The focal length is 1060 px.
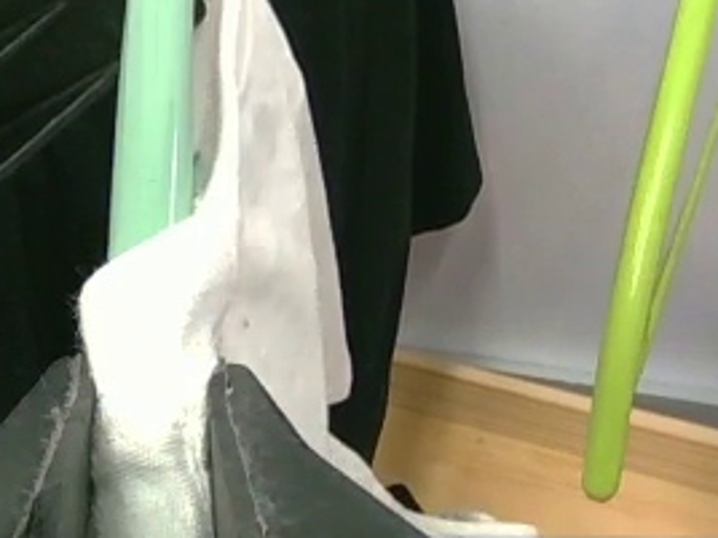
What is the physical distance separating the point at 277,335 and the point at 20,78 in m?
0.099

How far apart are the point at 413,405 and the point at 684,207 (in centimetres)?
24.3

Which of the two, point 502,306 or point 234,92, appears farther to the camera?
point 502,306

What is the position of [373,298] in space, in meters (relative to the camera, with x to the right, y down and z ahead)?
(0.007, 0.018, 0.655)

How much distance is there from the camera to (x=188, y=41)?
0.172m

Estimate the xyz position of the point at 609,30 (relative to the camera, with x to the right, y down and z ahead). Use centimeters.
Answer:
(16.0, -15.6, 72.5)

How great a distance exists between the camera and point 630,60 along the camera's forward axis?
0.733 m

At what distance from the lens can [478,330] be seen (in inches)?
35.94

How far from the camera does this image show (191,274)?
140 mm

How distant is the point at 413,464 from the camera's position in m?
0.804

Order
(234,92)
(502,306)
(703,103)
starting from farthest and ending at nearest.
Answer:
1. (502,306)
2. (703,103)
3. (234,92)

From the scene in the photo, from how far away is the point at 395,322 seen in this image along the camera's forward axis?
67.9 cm

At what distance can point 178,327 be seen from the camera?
134 millimetres

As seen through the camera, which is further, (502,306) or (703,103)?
(502,306)

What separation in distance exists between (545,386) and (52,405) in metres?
0.710

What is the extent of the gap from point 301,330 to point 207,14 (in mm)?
59

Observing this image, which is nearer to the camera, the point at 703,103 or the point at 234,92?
the point at 234,92

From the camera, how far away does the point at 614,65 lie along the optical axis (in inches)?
29.07

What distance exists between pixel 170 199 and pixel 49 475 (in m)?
0.063

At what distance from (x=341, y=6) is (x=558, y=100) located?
0.233 metres

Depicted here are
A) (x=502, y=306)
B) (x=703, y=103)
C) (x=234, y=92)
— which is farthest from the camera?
(x=502, y=306)

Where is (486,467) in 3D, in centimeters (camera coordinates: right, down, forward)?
(9.0, 14.5, 80.2)

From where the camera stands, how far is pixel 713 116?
73.8 centimetres
